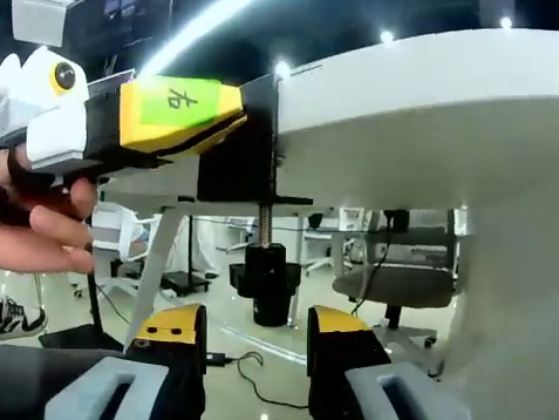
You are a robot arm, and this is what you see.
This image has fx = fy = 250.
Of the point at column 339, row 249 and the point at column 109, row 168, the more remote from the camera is the point at column 339, row 249.
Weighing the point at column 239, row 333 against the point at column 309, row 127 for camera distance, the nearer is the point at column 309, row 127.
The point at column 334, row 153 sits 11 cm from the camera.
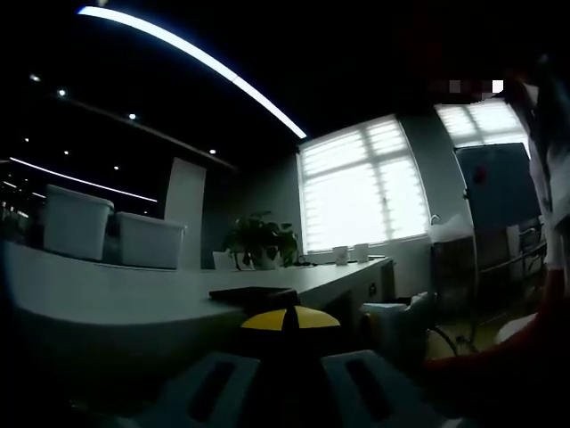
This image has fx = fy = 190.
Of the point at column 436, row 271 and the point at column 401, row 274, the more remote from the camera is the point at column 401, row 274.
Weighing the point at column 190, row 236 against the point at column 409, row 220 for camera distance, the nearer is the point at column 409, row 220.
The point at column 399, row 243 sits 186 cm from the camera.
